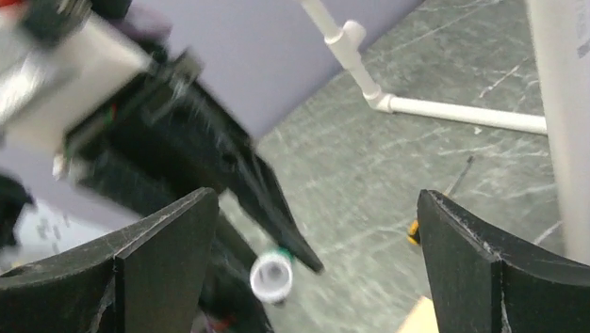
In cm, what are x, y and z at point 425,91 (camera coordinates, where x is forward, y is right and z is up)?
(70.1, 23.2, 13.3)

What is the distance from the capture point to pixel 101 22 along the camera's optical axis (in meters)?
0.219

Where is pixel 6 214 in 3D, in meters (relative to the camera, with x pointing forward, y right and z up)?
(0.451, -0.296, -0.048)

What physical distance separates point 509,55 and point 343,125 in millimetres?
312

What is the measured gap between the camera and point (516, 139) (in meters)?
0.570

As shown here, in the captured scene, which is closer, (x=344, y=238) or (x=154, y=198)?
(x=154, y=198)

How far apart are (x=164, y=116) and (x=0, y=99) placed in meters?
0.059

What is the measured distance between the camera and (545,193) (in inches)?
20.25

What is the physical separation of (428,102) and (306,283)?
353mm

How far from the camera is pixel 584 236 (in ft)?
1.095

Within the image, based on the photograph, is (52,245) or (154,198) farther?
(52,245)

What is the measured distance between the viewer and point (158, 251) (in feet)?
0.347

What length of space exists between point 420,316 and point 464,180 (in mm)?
203

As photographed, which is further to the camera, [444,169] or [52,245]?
[444,169]

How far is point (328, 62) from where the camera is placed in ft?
2.769

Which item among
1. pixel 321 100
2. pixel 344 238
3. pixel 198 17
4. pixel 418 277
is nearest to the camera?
pixel 418 277

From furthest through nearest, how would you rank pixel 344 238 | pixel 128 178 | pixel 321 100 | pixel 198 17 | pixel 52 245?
pixel 321 100
pixel 198 17
pixel 344 238
pixel 52 245
pixel 128 178

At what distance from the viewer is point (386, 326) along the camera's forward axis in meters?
0.542

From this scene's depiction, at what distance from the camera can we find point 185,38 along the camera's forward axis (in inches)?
27.54

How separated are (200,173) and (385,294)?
0.432 metres

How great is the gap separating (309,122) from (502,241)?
73.2cm

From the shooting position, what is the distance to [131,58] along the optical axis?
18.3 cm

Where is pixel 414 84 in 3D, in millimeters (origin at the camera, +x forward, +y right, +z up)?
(723, 218, 150)
